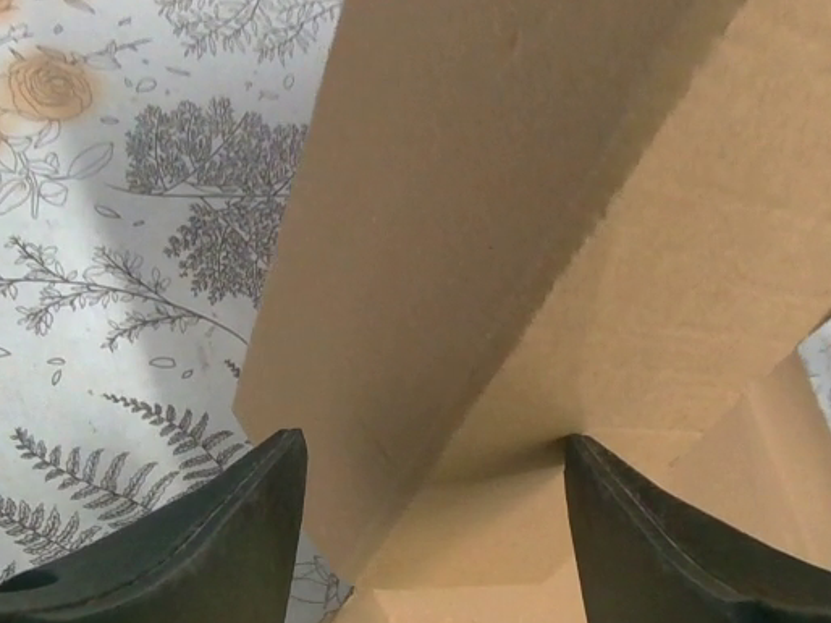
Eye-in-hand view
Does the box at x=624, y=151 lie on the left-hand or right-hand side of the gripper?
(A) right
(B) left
(A) right
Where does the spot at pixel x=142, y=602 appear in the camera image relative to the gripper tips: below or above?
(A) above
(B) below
(B) below
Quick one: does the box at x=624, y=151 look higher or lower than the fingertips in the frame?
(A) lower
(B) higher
(B) higher
